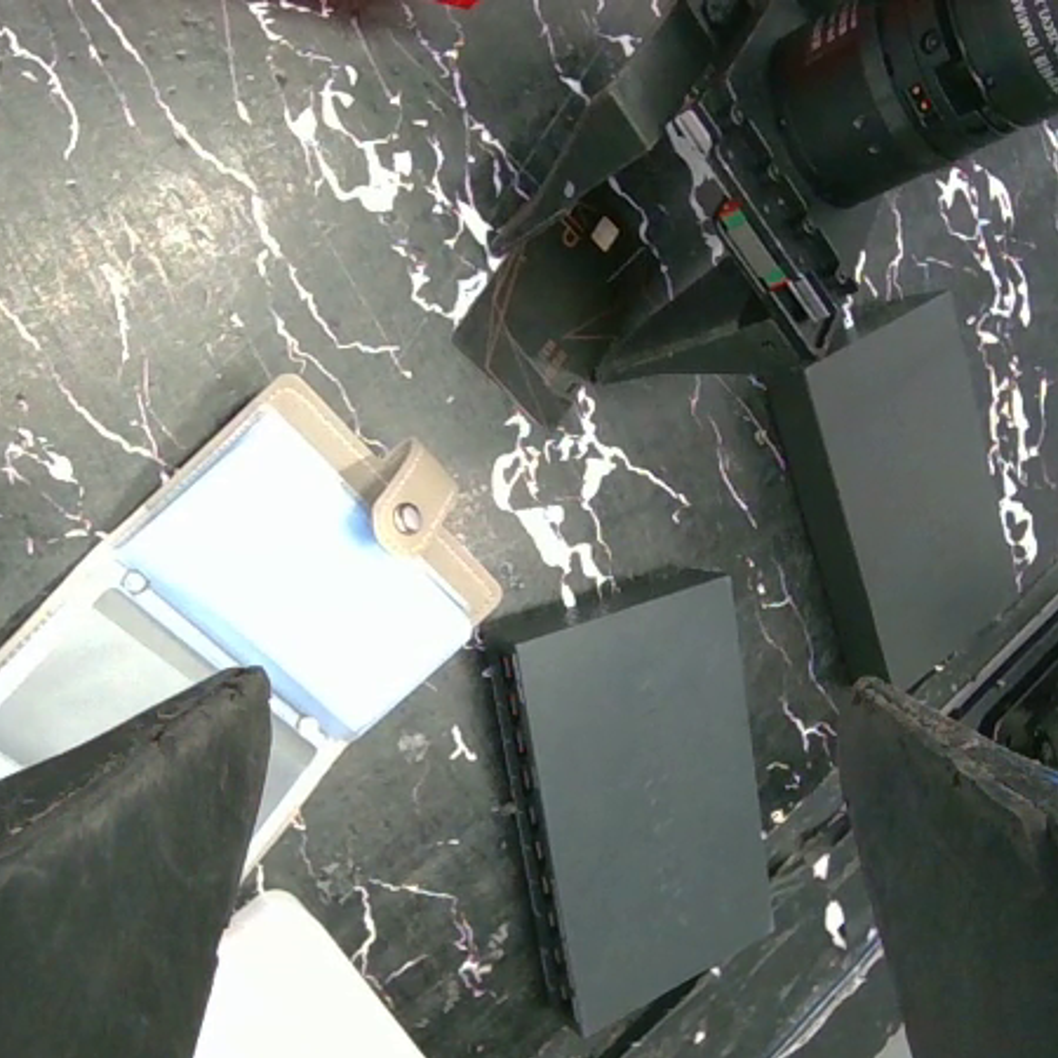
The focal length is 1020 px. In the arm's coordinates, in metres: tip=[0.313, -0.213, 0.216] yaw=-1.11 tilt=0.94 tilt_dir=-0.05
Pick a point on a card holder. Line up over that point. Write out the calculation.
Card holder: pixel (288, 565)
Going straight down, the gripper lands at: (217, 585)
Gap right in the image ~ 0.021 m
Gap up in the image ~ 0.005 m
Image right, in the arm's axes = (cos(yaw), sin(yaw)) = (cos(-1.11), sin(-1.11)) = (0.445, -0.896)
Image up, in the arm's axes = (-sin(yaw), cos(yaw)) = (0.896, 0.445)
Move = gap right * image right + gap up * image up = 0.021 * (0.445, -0.896) + 0.005 * (0.896, 0.445) = (0.014, -0.017) m
New position = tip + move = (0.313, -0.213) + (0.014, -0.017) = (0.327, -0.230) m
Length of the move = sqrt(0.014**2 + (-0.017)**2) = 0.022 m
Lined up to begin with (within 0.02 m)? 0.022 >= 0.02, so no
